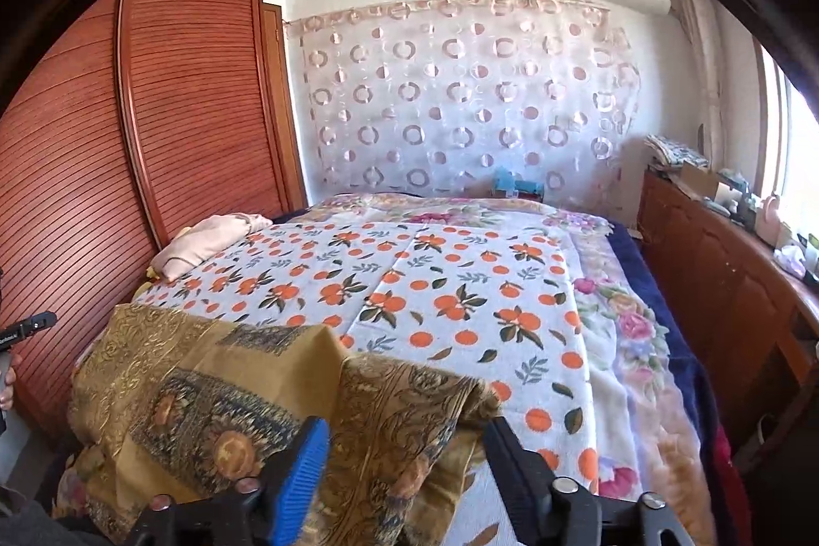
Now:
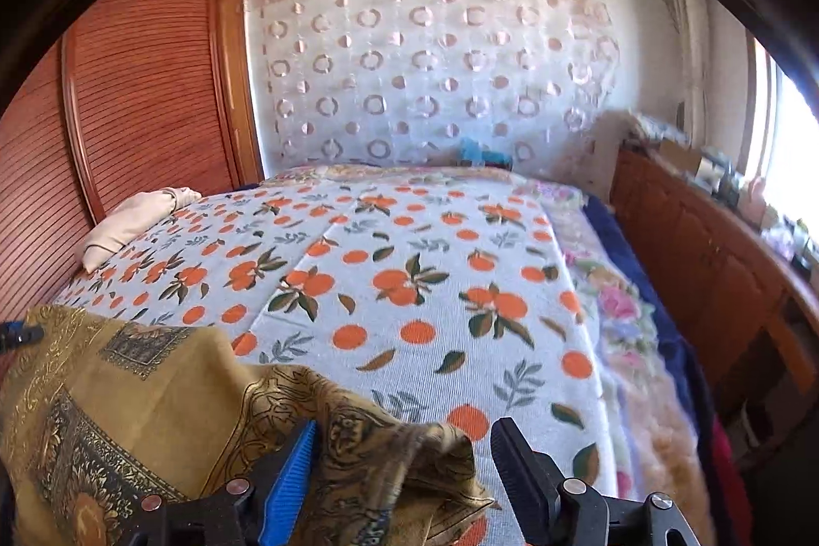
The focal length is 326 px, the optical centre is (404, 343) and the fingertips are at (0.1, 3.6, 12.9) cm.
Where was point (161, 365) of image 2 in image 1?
[290, 346]
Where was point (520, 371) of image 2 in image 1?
[533, 363]
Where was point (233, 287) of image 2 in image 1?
[326, 302]
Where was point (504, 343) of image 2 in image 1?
[523, 345]
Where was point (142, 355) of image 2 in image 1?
[270, 341]
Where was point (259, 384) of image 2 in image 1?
[367, 361]
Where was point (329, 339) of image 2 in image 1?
[407, 340]
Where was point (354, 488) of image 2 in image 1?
[437, 407]
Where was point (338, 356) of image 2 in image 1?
[415, 351]
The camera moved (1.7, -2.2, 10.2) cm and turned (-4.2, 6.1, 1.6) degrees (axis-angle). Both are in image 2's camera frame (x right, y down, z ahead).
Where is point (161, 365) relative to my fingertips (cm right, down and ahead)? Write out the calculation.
Match in image 1: (290, 346)
Lens distortion: too large to triangulate
Depth by eye ≈ 14.6 cm
Right of the camera ≈ -13.7 cm
Down from the camera ≈ 1.2 cm
From the fingertips = (right, down, depth) - fingertips = (-13.7, 1.2, 14.6) - (0.1, 3.6, 12.9) = (-13.8, -2.4, 1.7) cm
Is that point where the fingertips would close? no
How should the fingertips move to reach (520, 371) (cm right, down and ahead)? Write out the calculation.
Match in image 1: (533, 363)
Lens distortion: small
With the camera's turn undone = (533, 363) rotated by (4.2, -6.1, -1.6) degrees = (494, 336)
Shift in y = 336 - 371 = -35 px
Pixels from centre = 336 - 343 = -7 px
Depth = (focal length · move down - pixels from centre · move ahead) / shift = (326 · (-2.2) - (-7) · 10.2) / (-35) = (-717.2 - (-71.4)) / (-35) = -645.8 / (-35) = 18.5 cm
Right of the camera ≈ 6.9 cm
Down from the camera ≈ 1.7 cm
From the fingertips = (right, down, depth) - fingertips = (6.9, 1.7, 18.5) - (0.1, 3.6, 12.9) = (6.8, -1.9, 5.6) cm
Is that point where the fingertips would close? no
